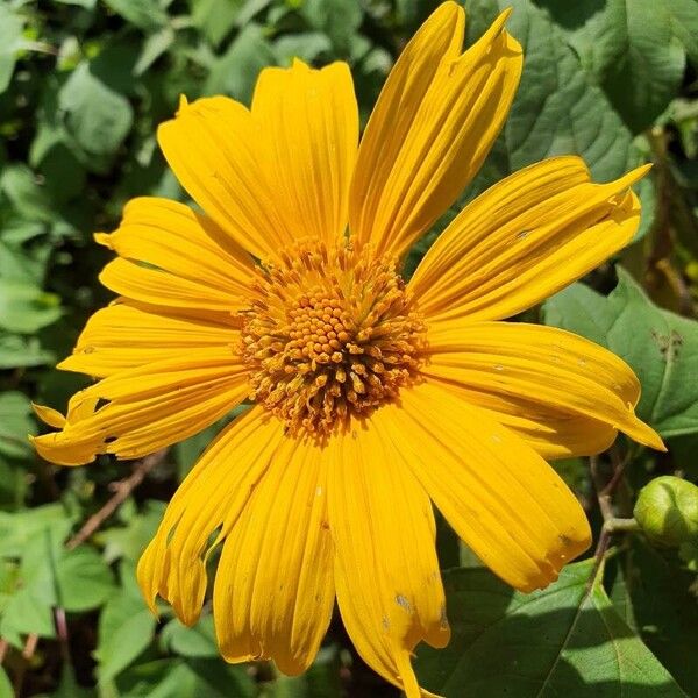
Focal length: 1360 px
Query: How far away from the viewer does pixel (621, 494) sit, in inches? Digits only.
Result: 10.3
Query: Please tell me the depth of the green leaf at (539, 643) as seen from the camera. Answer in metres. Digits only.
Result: 0.230
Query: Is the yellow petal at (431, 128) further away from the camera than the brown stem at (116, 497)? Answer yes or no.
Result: No
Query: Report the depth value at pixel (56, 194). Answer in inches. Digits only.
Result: 12.7
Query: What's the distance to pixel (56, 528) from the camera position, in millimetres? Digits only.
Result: 288
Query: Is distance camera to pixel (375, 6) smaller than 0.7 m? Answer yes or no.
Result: Yes
